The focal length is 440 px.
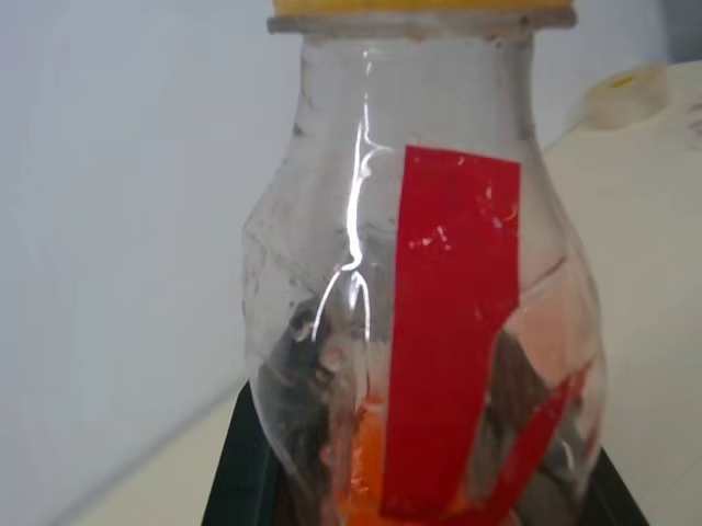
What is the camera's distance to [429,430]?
0.064m

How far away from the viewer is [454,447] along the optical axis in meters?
0.063

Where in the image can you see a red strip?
(450, 330)

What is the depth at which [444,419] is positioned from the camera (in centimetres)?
6.6

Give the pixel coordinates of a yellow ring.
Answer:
(422,3)

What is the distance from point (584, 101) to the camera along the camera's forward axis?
660 mm

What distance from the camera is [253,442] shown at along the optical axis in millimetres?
66

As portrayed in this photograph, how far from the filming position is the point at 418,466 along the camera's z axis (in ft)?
0.206

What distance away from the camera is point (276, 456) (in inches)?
2.52

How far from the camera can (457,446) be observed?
6.3 cm
